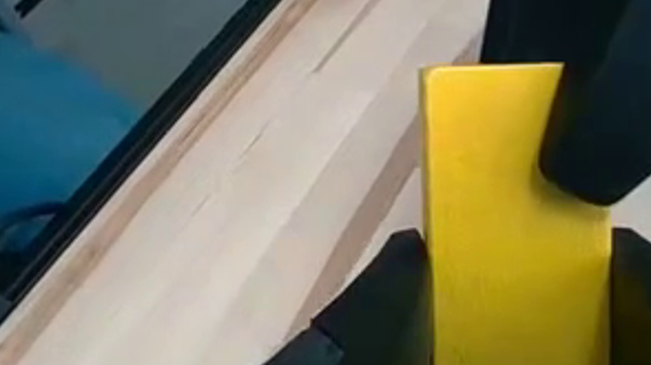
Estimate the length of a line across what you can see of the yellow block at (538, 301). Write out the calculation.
True size ~ 2.3 cm
Edge pixels: (434, 305), (604, 300)
Size in the image = sqrt((604 - 434)**2 + (305 - 300)**2) = 170 px
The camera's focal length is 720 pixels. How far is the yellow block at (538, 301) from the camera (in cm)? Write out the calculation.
Depth = focal length * true size / size in the image = 720 * 2.3 / 170 = 9.7 cm
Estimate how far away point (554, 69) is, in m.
0.096
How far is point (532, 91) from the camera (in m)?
0.096
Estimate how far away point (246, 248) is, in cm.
33.6
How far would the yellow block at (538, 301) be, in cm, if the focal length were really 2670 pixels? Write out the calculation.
Depth = focal length * true size / size in the image = 2670 * 2.3 / 170 = 36.1 cm
